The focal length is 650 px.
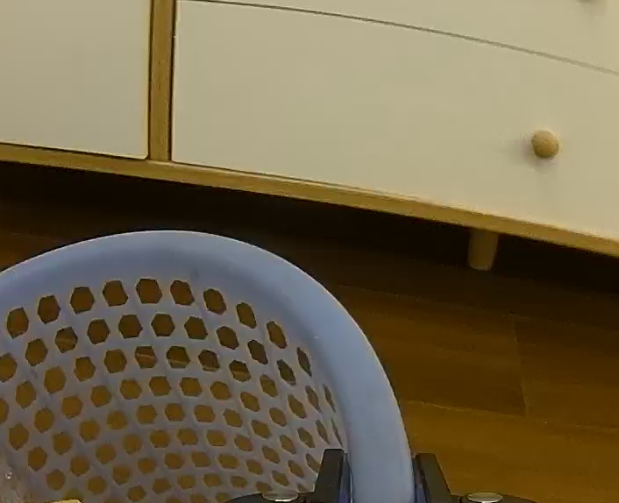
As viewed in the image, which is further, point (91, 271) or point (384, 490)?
point (91, 271)

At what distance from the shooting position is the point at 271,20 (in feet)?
1.48

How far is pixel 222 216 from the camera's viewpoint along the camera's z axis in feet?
2.37

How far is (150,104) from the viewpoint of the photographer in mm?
505

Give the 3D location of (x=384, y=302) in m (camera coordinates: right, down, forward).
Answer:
(0.071, 0.048, 0.612)

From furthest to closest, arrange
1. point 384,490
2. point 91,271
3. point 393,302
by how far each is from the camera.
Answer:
point 393,302 > point 91,271 > point 384,490

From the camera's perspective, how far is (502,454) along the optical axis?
46.1 cm

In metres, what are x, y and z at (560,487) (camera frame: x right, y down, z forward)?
(0.186, 0.175, 0.436)

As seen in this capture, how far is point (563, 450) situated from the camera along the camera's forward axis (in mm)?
468

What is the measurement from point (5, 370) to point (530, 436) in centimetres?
40.5

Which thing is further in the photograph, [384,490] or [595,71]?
[595,71]

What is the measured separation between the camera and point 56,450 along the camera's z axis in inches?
8.48

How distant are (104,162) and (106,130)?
3.2 cm

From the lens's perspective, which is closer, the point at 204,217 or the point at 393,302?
the point at 393,302

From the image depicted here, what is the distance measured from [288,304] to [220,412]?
62 mm

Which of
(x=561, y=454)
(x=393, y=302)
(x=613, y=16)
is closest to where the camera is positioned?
(x=613, y=16)

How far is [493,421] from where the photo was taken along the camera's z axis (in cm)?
49.0

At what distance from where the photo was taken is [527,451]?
46.5cm

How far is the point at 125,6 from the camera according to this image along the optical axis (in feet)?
1.51

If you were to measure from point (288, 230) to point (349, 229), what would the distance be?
6.7cm

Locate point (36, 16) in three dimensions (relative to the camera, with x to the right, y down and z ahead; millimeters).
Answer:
(-225, -195, 476)

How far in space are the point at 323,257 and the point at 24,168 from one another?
419 millimetres
